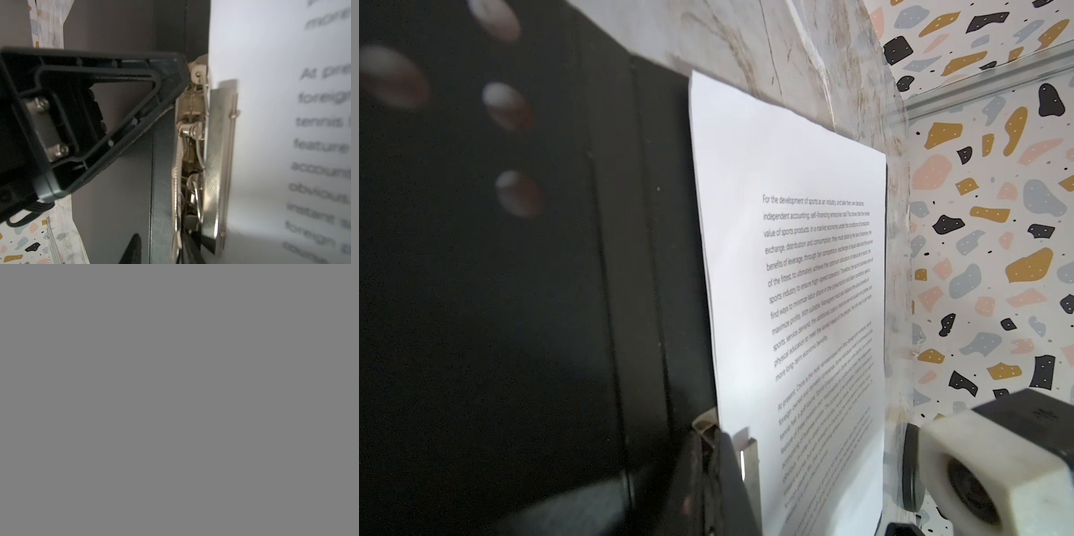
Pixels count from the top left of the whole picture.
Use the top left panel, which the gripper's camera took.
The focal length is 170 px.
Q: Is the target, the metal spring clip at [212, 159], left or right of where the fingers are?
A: Right.
